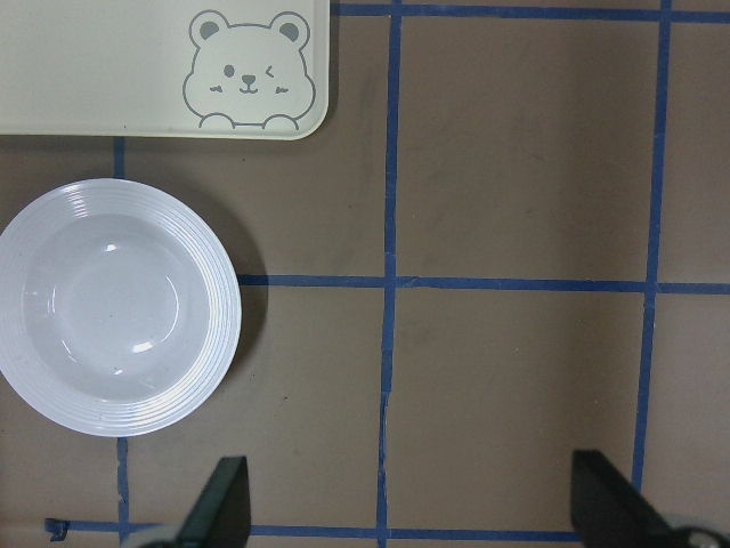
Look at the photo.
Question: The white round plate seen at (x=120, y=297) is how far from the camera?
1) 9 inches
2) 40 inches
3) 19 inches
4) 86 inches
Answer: 3)

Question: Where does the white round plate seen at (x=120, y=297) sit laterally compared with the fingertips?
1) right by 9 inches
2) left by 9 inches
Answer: 2)

